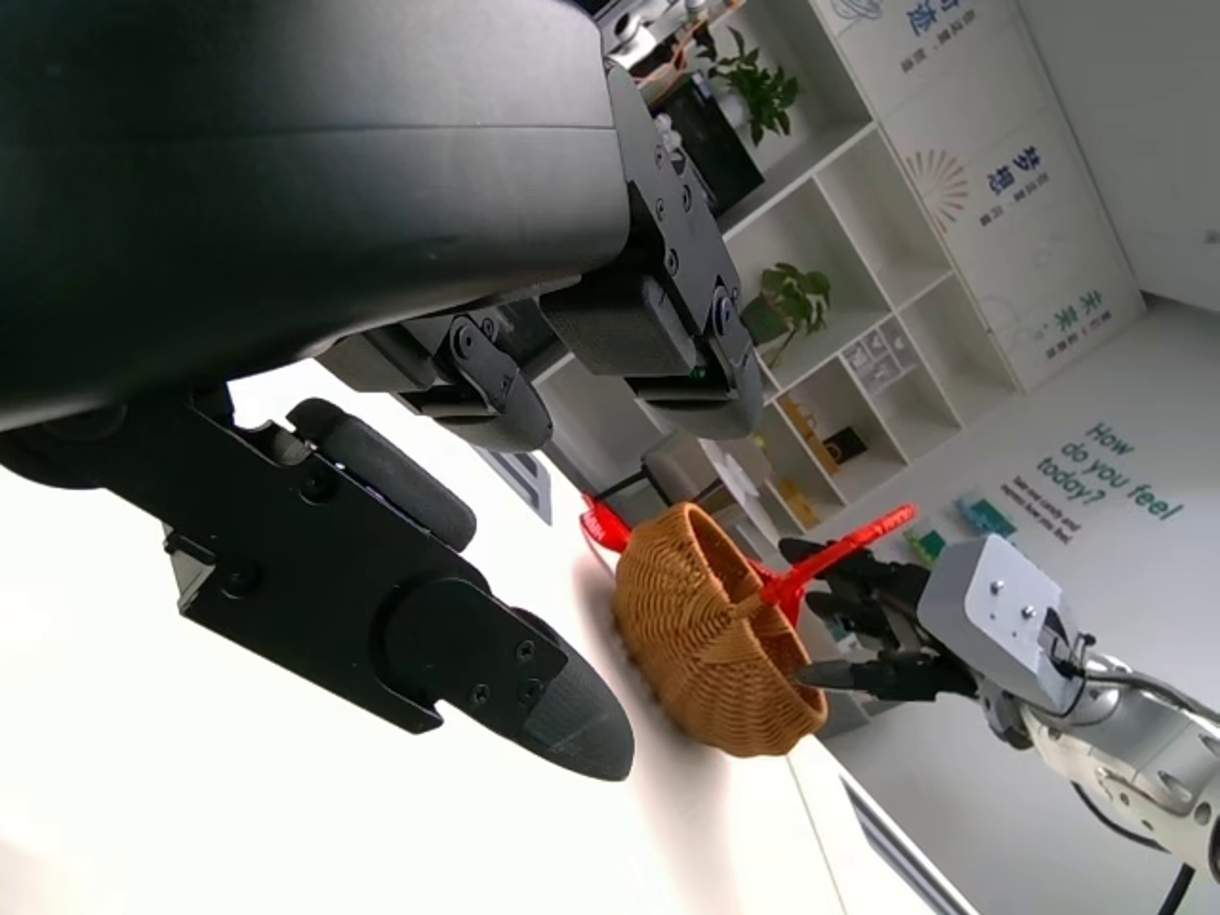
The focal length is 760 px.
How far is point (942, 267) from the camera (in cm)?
362.2
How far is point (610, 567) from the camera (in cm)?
63.4
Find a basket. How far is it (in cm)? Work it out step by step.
Pixel: (717, 652)
Endpoints: (636, 528), (785, 752)
Span in the image = √((785 - 636)² + (752 - 528)²) = 269 px
Real span ≈ 18.0 cm
Distance from the camera = focal length · real span / span in the image = 760 · 18.0 / 269 = 50.9 cm
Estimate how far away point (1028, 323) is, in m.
3.696
